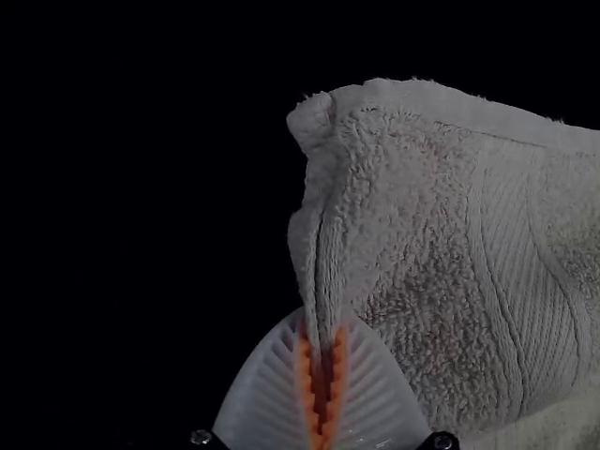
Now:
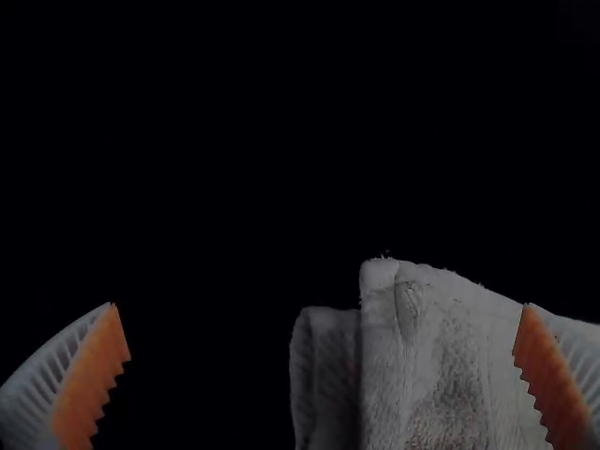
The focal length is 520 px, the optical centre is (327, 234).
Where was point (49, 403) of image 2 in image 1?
on the gripper
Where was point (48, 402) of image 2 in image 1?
on the gripper
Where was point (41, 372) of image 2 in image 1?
on the gripper
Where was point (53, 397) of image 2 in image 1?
on the gripper
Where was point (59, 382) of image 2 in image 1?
on the gripper
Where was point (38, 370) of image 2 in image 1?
on the gripper
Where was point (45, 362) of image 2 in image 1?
on the gripper
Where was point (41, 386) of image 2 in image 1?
on the gripper
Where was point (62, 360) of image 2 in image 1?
on the gripper
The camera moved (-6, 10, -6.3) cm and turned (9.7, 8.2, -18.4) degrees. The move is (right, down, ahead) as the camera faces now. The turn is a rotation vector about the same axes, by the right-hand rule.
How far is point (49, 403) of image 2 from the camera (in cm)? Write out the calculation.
Match in image 1: it moves with the camera, so can't triangulate
Estimated depth ≈ 7.8 cm
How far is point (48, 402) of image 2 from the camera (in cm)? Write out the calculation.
Match in image 1: it moves with the camera, so can't triangulate
Estimated depth ≈ 7.8 cm
